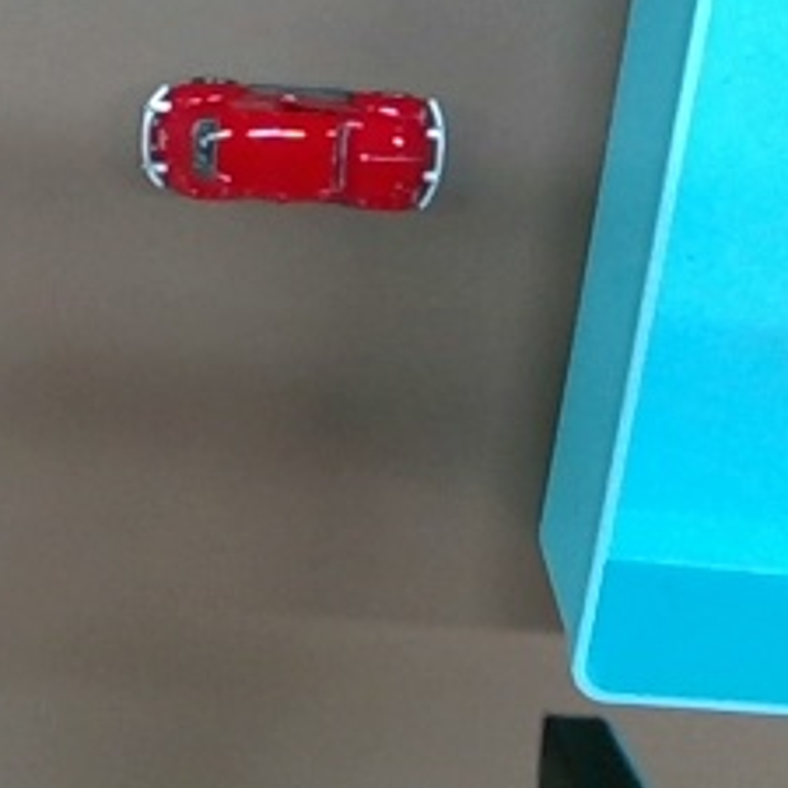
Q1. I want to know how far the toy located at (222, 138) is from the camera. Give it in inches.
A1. That's 19 inches.

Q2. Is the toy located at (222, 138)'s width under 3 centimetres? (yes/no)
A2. No

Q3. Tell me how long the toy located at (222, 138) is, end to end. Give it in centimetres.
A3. It measures roughly 11 centimetres.

